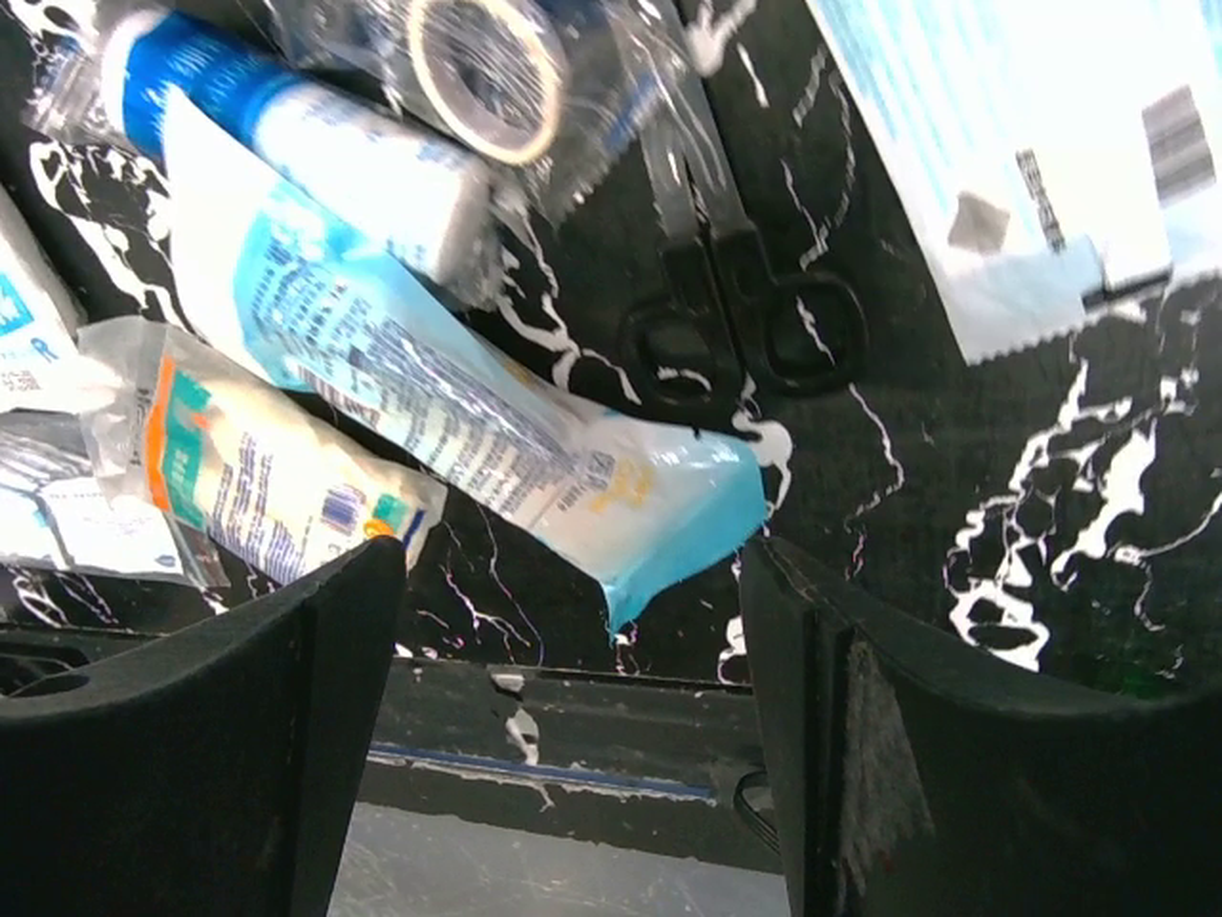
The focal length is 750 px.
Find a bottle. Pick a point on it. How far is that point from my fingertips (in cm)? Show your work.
Where the fingertips would meet: pixel (571, 550), depth ≈ 14.9 cm
Bottle: pixel (392, 180), depth ≈ 16.3 cm
Forward = object depth - fingertip depth = 16.3 - 14.9 = 1.4 cm
Right of the fingertips ≈ -4.0 cm
Down from the fingertips ≈ -7.9 cm
Distance = √(forward² + right² + down²) = √(1.4² + (-4.0)² + (-7.9)²) = 9.0 cm
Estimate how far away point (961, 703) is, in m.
0.064
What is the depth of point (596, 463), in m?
0.175
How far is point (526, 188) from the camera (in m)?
0.177
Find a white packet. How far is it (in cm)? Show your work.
Pixel: (638, 501)
Opposite edges: (175, 224), (717, 560)
Size in the image = √((717 - 175)² + (560 - 224)²) = 638 px
Physical size ≈ 15.3 cm
Distance from the camera = focal length × physical size / size in the image = 750 × 15.3 / 638 = 18.0 cm
